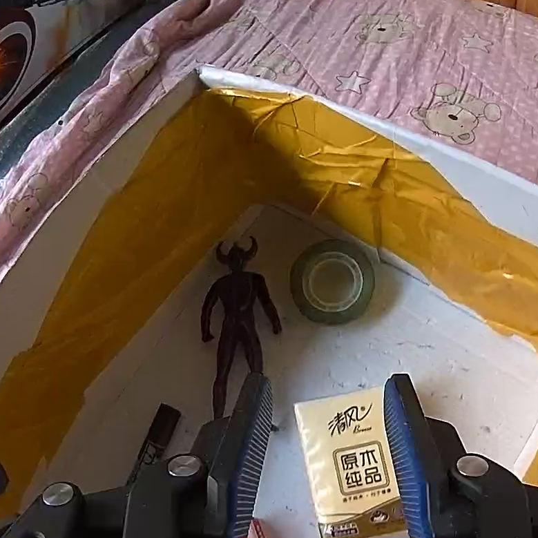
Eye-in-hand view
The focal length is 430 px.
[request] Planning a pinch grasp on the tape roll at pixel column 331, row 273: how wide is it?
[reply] 1.9 inches
